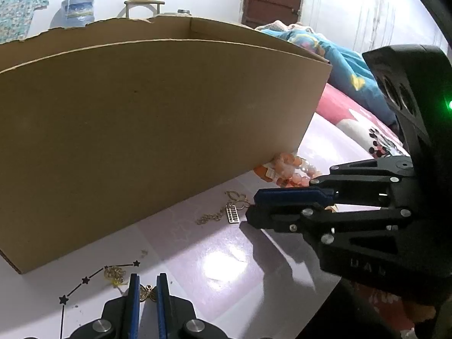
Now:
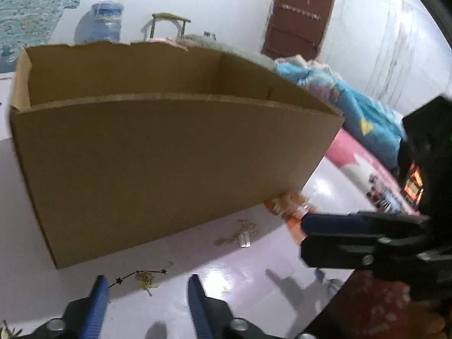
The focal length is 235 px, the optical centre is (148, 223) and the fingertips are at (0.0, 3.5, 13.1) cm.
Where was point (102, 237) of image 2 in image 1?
[56, 233]
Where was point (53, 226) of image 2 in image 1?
out of view
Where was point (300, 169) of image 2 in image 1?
[290, 127]
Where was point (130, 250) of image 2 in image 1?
[98, 243]
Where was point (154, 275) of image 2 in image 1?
[125, 269]
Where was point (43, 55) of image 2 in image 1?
out of view
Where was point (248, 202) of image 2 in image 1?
[235, 170]
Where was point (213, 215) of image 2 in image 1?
[191, 189]
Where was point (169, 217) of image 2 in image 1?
[132, 198]
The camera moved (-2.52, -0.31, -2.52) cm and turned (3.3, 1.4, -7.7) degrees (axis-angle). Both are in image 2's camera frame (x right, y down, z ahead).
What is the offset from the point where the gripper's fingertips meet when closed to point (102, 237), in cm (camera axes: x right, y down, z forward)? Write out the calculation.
In image 1: (56, 233)
Lens distortion: small
Corrected for the turn = (56, 233) rotated by (-3.3, -1.4, 7.7) degrees = (48, 234)
Parallax in x = 48 − 102 = -54 px
Pixels from centre = 48 − 148 = -100 px
Depth = (focal length × move right − pixels from centre × move ahead) ÷ parallax = (235 × (-2.52) − (-100) × (-2.52)) ÷ (-54) = (-592.2 − 252) ÷ (-54) = -844.2 ÷ (-54) = 15.6 cm
Right of the camera = (x − centre x) × depth ÷ focal length = (102 − 148) × 15.6 ÷ 235 = -3.1 cm
Down from the camera = (y − centre y) × depth ÷ focal length = (237 − 223) × 15.6 ÷ 235 = 0.9 cm
From the fingertips = (right, down, depth) − fingertips = (-3.1, 0.9, 15.6) − (0.0, 3.5, 13.1) = (-3.1, -2.6, 2.5) cm
Between the fingers? no
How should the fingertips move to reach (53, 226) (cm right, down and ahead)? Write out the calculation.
In image 1: out of view, so can't triangulate
Estimated depth ≈ 12.0 cm
Right of the camera ≈ -5.1 cm
Down from the camera ≈ 0.1 cm
From the fingertips = (right, down, depth) − fingertips = (-5.1, 0.1, 12.0) − (0.0, 3.5, 13.1) = (-5.1, -3.4, -1.1) cm
Between the fingers? no
